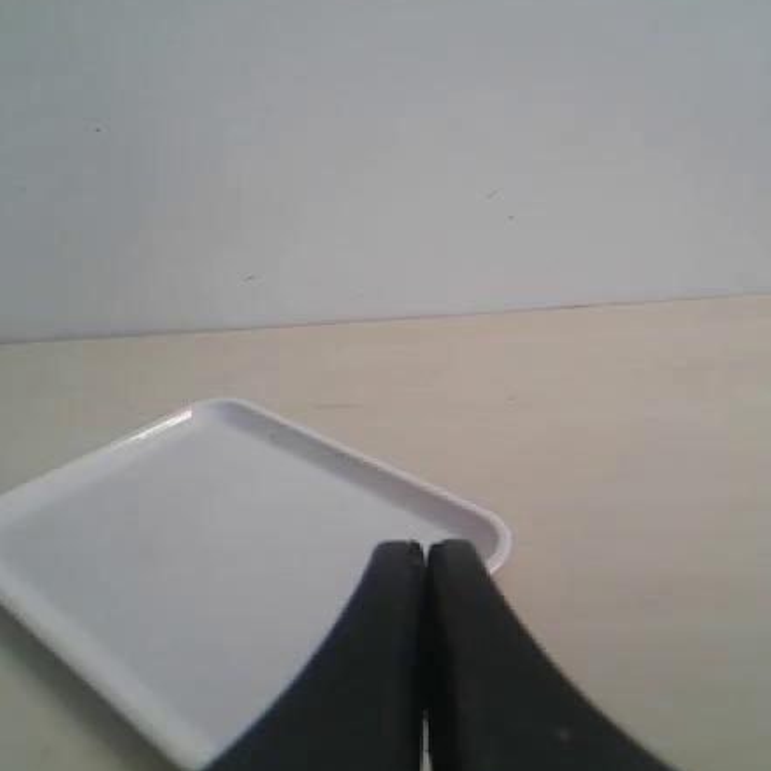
the tray at (183,561) left/right from fingers - 0.120 m left
tool tip to the tray at (183,561) along axis - 0.287 m
